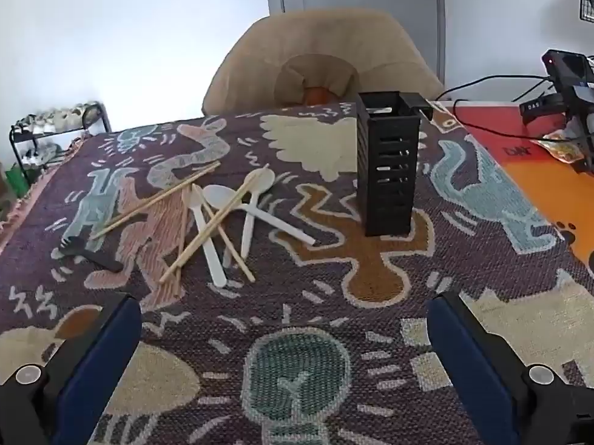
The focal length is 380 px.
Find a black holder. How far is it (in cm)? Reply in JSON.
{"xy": [387, 124], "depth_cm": 29.8}
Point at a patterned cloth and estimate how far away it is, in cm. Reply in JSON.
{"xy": [286, 417], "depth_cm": 21.2}
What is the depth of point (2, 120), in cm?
198.5
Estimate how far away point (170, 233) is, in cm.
39.7
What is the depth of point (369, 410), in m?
0.210
